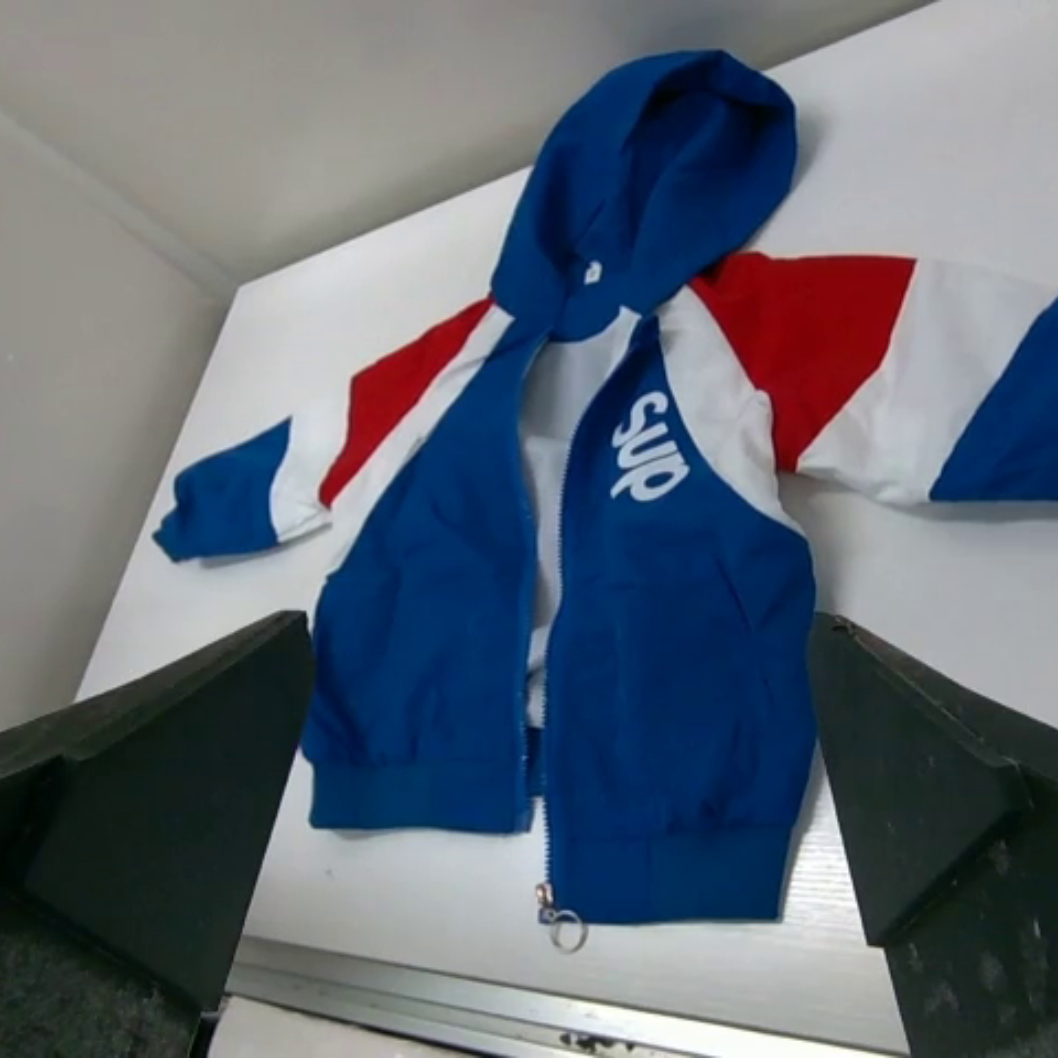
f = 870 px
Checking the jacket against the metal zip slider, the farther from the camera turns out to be the jacket.
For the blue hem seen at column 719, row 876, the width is 42 mm.
